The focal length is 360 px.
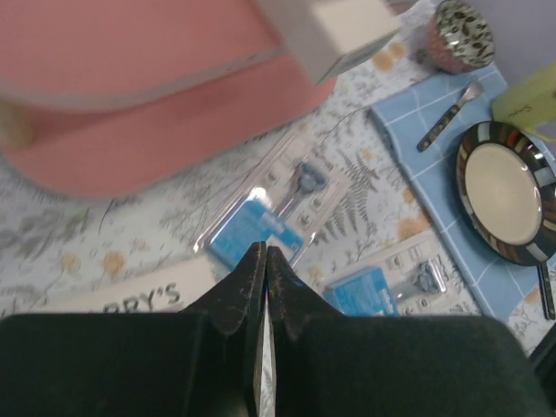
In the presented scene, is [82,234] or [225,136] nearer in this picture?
[82,234]

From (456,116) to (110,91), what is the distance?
20.98 inches

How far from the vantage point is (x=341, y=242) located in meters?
0.431

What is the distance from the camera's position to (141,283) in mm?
305

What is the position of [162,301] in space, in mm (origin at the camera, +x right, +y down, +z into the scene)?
(-100, 81, 307)

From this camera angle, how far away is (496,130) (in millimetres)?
559

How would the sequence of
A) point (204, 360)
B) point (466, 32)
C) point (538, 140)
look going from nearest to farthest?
1. point (204, 360)
2. point (466, 32)
3. point (538, 140)

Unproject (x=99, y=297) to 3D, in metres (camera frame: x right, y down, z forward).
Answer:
(-0.147, 0.074, 0.289)

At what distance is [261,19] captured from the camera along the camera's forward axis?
0.719ft

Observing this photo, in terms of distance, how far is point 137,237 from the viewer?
13.57 inches

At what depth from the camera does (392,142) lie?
48.4 cm

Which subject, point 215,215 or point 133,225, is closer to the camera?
point 133,225

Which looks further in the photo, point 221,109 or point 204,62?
point 221,109

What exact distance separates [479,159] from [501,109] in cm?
10.6

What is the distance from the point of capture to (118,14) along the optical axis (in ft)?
0.605

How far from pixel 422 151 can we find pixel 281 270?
46.3cm

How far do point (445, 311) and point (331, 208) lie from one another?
0.204m

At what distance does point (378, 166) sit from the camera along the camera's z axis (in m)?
0.481

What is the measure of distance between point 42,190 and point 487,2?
0.767 m

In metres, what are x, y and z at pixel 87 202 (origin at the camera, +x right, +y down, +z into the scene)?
(-0.182, -0.006, 0.335)

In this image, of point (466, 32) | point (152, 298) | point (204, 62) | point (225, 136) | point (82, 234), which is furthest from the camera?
point (466, 32)

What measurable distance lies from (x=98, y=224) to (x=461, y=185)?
1.494 feet

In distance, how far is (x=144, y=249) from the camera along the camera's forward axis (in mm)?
345
